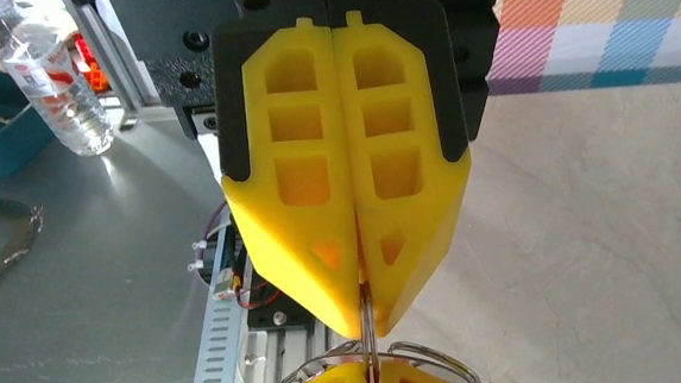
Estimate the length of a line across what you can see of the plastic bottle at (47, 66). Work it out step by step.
Real size ≈ 7.0 cm
Edges: (20, 87), (67, 52)
Size in pixels = √((67 − 20)² + (87 − 52)²) = 59 px
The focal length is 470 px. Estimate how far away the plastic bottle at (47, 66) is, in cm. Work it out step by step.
Depth = focal length × real size / size in pixels = 470 × 7.0 / 59 = 55.8 cm
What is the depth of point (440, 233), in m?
0.092
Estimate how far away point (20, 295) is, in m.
0.525
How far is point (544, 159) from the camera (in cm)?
62.2
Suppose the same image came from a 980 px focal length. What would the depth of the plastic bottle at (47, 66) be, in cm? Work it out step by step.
Depth = focal length × real size / size in pixels = 980 × 7.0 / 59 = 116.3 cm
